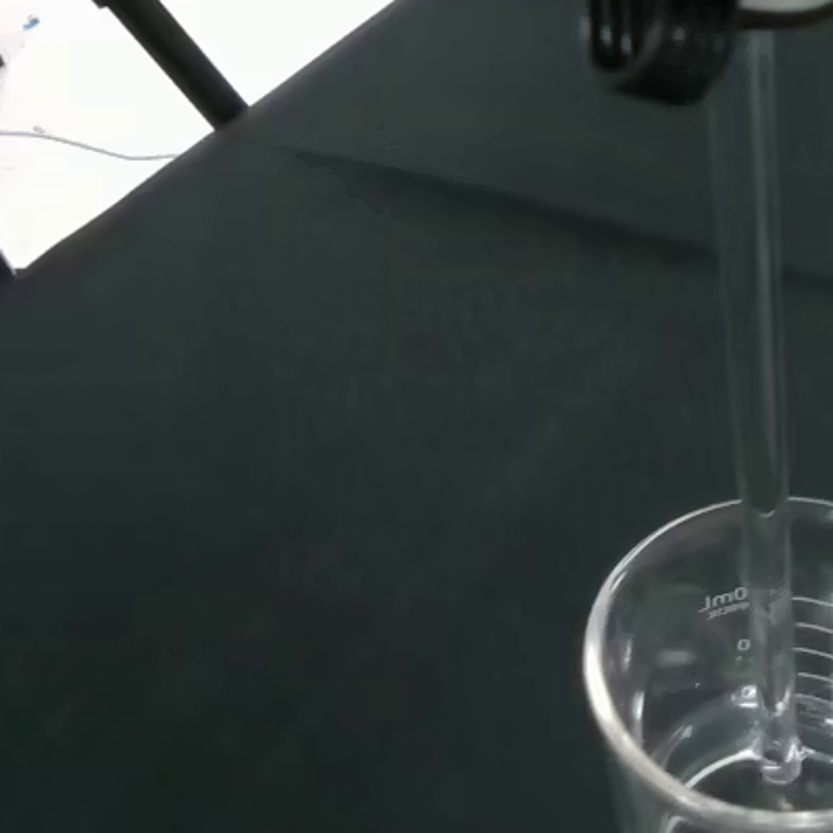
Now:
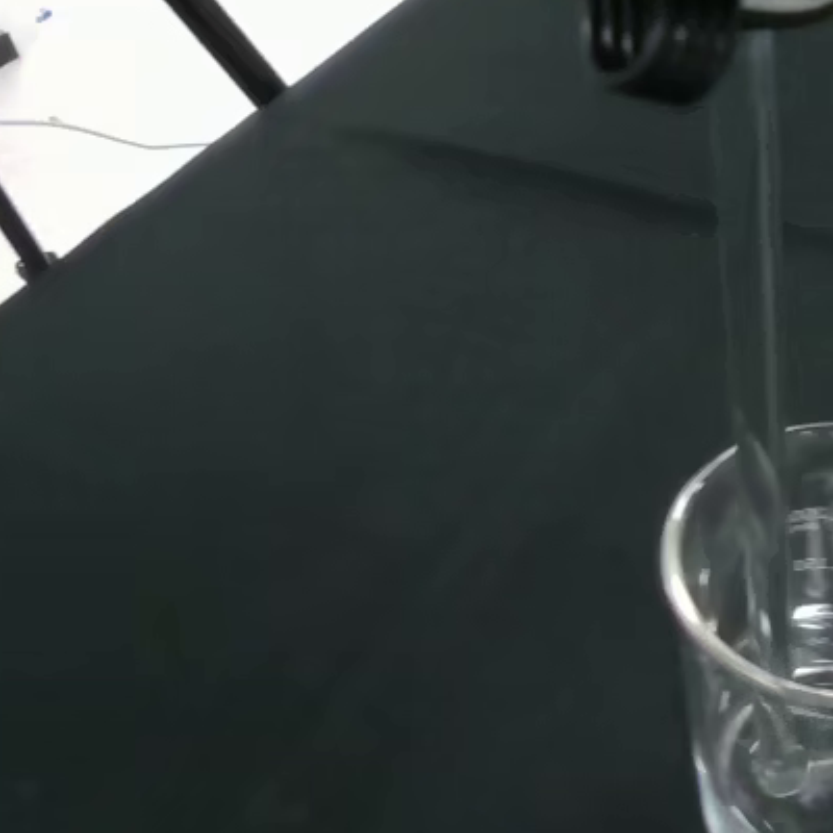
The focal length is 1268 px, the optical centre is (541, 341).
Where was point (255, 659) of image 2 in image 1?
[174, 726]
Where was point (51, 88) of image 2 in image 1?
[37, 97]
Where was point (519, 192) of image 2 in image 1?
[478, 222]
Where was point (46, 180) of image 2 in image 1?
[27, 190]
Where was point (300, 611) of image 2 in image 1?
[225, 673]
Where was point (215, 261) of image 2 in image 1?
[159, 291]
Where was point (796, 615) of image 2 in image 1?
[742, 696]
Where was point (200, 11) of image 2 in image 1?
[155, 29]
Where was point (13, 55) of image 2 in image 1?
out of view
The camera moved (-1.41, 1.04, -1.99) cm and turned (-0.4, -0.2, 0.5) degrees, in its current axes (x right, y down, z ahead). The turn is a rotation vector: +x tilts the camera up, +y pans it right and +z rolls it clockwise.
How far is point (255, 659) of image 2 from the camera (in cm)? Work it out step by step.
In image 1: (174, 726)
Lens distortion: small
With the camera's turn undone = (174, 726) rotated by (0.4, 0.2, -0.5) degrees = (183, 719)
Disparity in x = 183 - 255 = -72 px
Pixels from centre = 183 - 541 = -358 px
Depth = (focal length * move right - pixels from centre * move ahead) / disparity = (1268 * (-1.41) - (-358) * (-1.99)) / (-72) = (-1787.88 - 712.42) / (-72) = -2500.3 / (-72) = 34.7 cm
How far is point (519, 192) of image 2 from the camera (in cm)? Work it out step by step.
In image 1: (478, 222)
Lens distortion: small
With the camera's turn undone = (478, 222) rotated by (0.4, 0.2, -0.5) degrees = (481, 214)
Disparity in x = 481 - 519 = -38 px
Pixels from centre = 481 - 541 = -60 px
Depth = (focal length * move right - pixels from centre * move ahead) / disparity = (1268 * (-1.41) - (-60) * (-1.99)) / (-38) = (-1787.88 - 119.4) / (-38) = -1907.28 / (-38) = 50.2 cm
